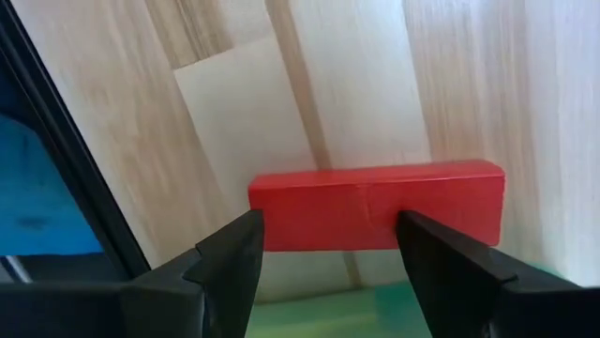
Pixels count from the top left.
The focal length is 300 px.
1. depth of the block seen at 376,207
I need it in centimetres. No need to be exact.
about 11 centimetres
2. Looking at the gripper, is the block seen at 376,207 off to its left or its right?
right
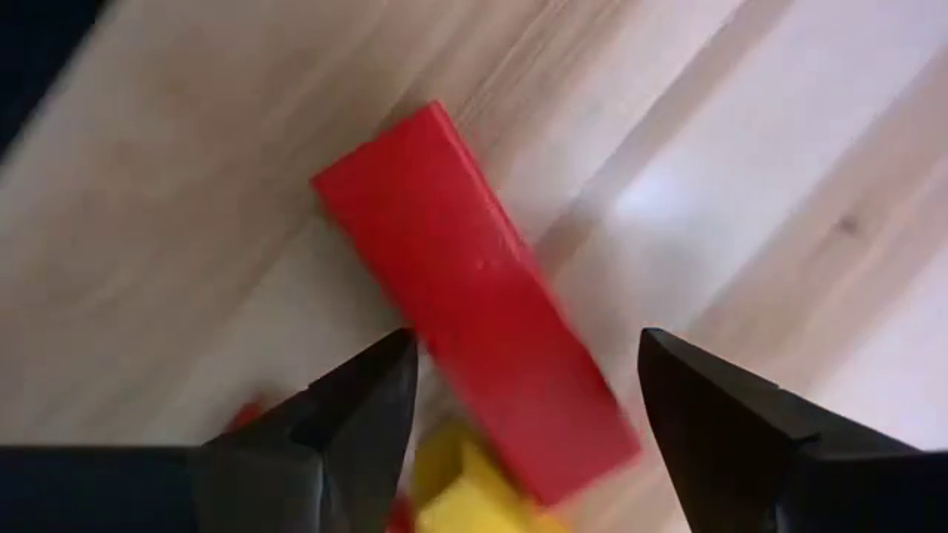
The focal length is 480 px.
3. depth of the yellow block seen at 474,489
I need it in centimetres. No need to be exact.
about 10 centimetres
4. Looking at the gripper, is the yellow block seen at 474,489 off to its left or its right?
left
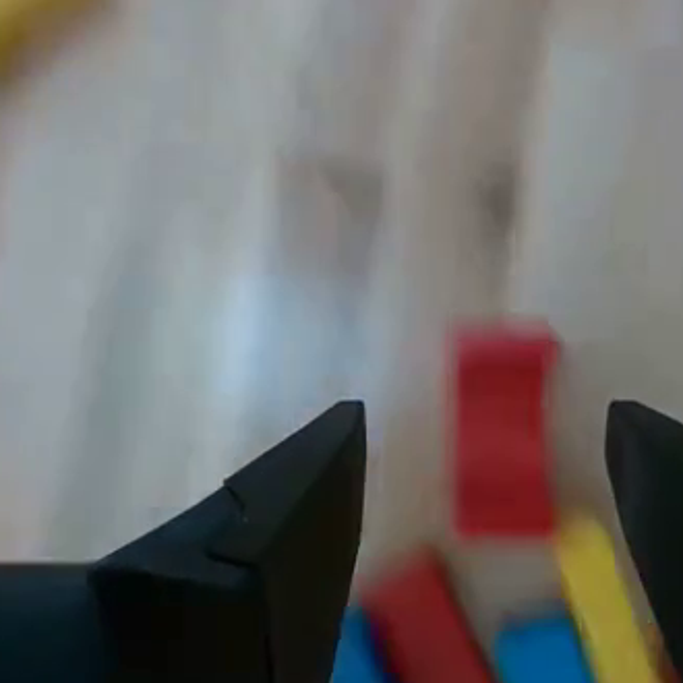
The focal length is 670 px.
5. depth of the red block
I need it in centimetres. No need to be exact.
about 20 centimetres
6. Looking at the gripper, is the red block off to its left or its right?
right
